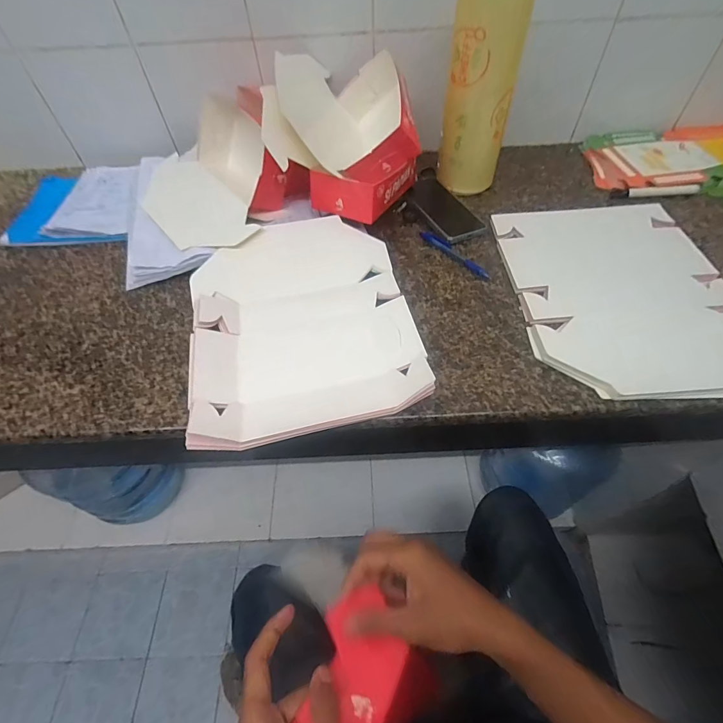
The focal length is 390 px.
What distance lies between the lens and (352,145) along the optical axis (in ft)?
2.36

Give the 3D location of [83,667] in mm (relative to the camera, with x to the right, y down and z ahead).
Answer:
(-711, 782, 1020)

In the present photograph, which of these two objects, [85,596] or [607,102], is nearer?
[607,102]

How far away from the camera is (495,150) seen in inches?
25.59

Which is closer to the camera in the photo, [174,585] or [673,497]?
[673,497]

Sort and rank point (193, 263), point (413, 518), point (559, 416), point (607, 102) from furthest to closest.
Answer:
point (413, 518)
point (607, 102)
point (193, 263)
point (559, 416)

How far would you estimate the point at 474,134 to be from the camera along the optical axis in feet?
2.03

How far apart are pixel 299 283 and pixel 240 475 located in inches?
31.20

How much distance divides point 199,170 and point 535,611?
0.88 metres

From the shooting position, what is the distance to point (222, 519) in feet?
3.85

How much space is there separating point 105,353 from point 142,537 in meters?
0.88

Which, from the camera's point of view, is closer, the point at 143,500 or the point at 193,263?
the point at 193,263

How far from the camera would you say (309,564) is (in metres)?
1.13

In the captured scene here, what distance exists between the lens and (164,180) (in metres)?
0.68

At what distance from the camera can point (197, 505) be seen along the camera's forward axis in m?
1.18

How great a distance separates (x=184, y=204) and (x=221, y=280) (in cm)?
17.2

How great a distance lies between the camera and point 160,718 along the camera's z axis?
95.6cm

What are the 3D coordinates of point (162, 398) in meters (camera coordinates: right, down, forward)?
(-0.240, 0.044, 0.479)

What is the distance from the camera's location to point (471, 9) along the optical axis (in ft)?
1.70

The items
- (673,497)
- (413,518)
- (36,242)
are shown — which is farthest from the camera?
(413,518)

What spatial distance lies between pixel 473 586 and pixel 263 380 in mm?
311

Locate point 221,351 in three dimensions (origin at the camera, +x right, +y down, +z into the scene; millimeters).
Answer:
(-177, -13, 498)

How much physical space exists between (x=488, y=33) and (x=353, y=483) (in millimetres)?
1049
